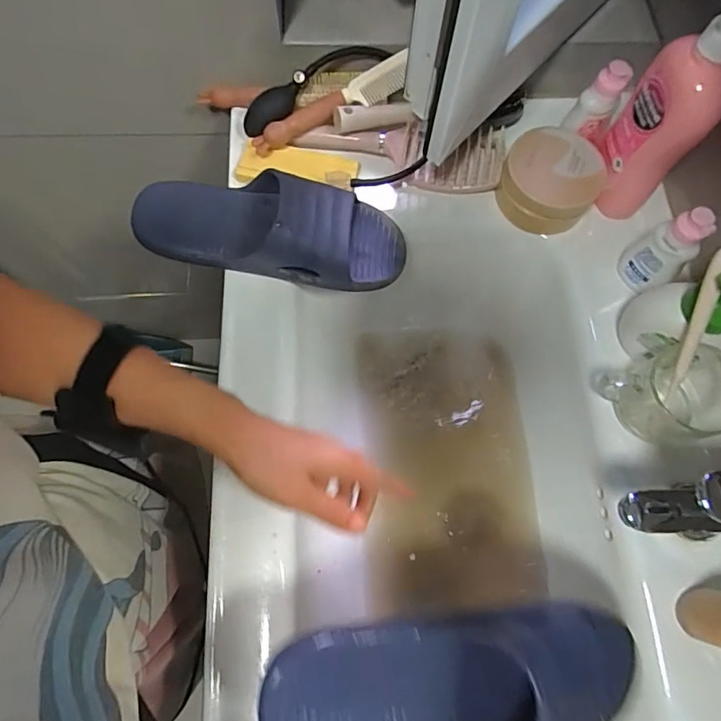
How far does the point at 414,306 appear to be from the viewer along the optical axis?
1.983 ft

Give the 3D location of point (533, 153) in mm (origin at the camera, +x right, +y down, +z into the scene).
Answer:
(184, -221, 508)

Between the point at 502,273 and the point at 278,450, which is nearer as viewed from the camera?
the point at 278,450

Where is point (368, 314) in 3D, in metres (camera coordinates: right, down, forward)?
(0.010, -0.058, 0.604)

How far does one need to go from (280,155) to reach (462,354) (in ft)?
1.07

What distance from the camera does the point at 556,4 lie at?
0.44 metres

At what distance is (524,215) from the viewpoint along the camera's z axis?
52.2 centimetres

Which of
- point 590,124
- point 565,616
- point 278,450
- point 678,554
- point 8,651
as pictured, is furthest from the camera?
point 590,124

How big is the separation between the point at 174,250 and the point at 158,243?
17 millimetres

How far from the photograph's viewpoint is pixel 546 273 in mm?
564

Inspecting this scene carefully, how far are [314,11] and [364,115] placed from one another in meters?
0.15

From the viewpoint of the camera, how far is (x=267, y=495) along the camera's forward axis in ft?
1.06

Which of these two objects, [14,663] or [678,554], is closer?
[14,663]

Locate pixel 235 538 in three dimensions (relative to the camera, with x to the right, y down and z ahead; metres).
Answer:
(-0.115, 0.163, 0.435)

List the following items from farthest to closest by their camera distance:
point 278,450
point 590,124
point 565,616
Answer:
point 590,124, point 565,616, point 278,450

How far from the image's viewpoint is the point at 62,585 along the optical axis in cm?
28.4

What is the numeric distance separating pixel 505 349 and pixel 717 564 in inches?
11.62

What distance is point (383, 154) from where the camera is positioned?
55.7 cm

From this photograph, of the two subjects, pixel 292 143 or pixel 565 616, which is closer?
pixel 565 616

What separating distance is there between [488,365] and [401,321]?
0.12m

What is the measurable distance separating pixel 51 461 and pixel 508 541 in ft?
1.48

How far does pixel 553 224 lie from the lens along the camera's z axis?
1.709ft

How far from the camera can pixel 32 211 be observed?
852 mm
